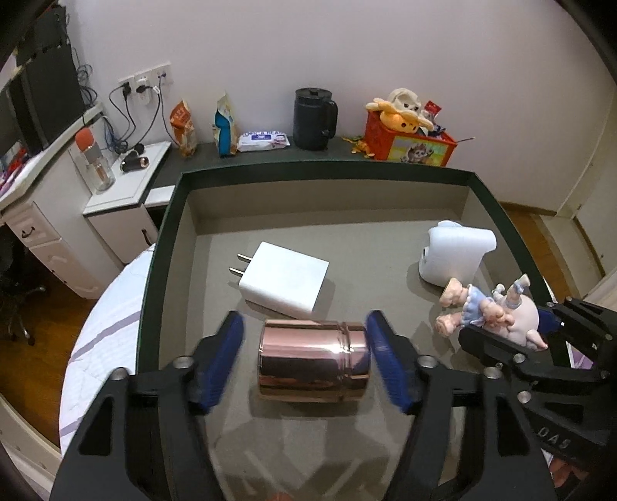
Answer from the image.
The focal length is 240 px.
**Depth reading at the point at (245, 297) in centimetres? Leave out the unit.**
16.0

**distance from camera to the point at (327, 305) in centimetres? Leave out the unit.**
16.7

**Tell me how much more distant the point at (263, 208) is than the point at (326, 358). Give it in centimetres. Leave out the unit.**
10.2

**Along the viewing direction, how far away is the point at (261, 422) in centimetres? Leave out the unit.**
11.8

**distance camera the point at (191, 120)
Give it in centimetres. Leave out the unit.**
78.9

**How much distance separates the camera from the point at (130, 114) in centimetres? Leave out the unit.**
67.5

**The point at (130, 114) and the point at (261, 422): distance in centimetres? Leave out the unit.**
113.0

**Work out how far the point at (327, 305) is from the point at (326, 358). Give it in centimetres. Leave out the unit.**
7.0

